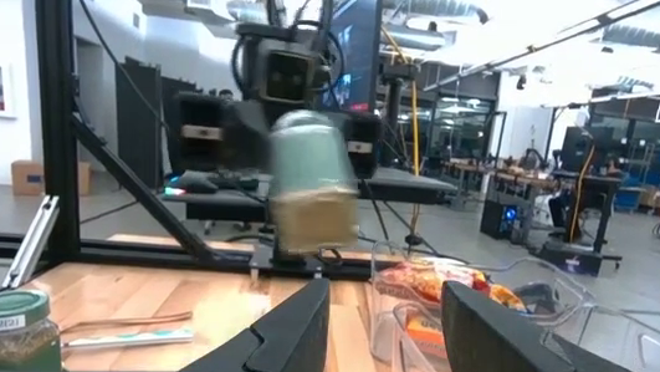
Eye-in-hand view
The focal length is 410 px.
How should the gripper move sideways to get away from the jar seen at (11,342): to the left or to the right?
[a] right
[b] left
[a]
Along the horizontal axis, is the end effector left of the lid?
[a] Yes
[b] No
[b]
